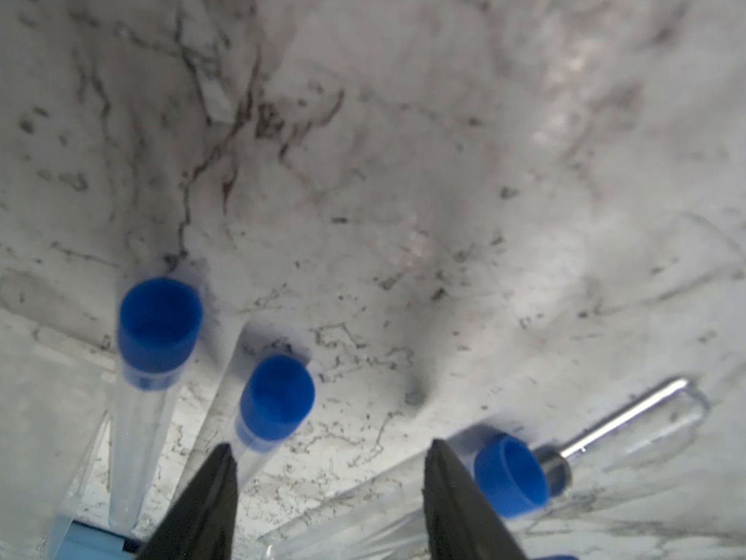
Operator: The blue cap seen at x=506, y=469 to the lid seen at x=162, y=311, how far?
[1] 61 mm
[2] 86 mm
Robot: 2
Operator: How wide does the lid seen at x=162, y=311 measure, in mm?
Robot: 15 mm
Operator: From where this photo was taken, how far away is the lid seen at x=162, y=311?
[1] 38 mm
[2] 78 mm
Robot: 2
